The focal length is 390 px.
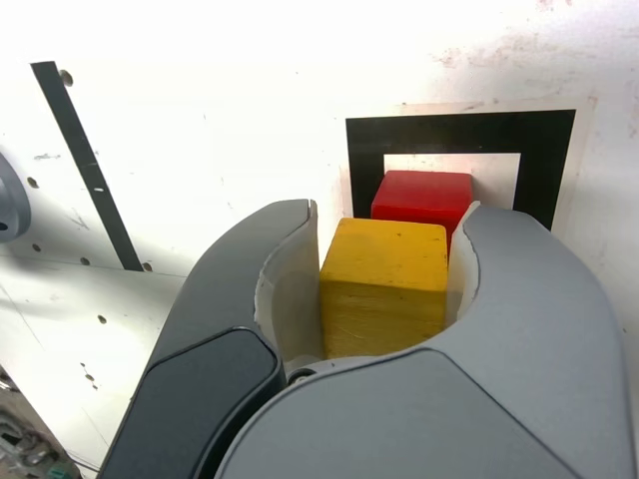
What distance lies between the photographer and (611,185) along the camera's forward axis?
0.17 meters

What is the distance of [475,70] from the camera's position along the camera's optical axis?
16.2 cm

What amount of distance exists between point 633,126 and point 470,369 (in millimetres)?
156

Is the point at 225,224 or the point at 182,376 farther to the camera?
the point at 225,224

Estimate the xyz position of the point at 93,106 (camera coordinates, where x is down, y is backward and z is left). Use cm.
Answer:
(-8.1, -23.3, 13.4)

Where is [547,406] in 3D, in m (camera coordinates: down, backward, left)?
(0.023, -0.054, -0.033)

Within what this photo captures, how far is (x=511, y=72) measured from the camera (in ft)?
0.52

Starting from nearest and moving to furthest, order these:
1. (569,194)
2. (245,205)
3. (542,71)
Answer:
(542,71) < (569,194) < (245,205)

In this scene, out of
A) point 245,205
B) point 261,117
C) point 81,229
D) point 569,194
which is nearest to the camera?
point 569,194

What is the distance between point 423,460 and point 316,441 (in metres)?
0.01

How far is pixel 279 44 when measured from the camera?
0.594 feet

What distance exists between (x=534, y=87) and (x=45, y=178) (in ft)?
1.02

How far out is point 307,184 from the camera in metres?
0.21

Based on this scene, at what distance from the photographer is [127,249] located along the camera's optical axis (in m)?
0.29

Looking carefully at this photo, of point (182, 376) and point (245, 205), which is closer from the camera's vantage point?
point (182, 376)

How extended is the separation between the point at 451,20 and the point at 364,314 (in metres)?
0.12

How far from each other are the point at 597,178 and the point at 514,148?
3.7 centimetres

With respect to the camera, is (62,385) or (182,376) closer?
(182,376)

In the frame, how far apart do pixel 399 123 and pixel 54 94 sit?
21.1cm

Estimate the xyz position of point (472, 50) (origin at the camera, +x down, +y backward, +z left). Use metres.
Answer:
(-0.078, -0.159, -0.064)

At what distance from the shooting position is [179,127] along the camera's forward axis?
0.22 metres

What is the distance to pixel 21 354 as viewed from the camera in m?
0.45

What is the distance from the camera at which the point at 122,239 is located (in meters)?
0.29
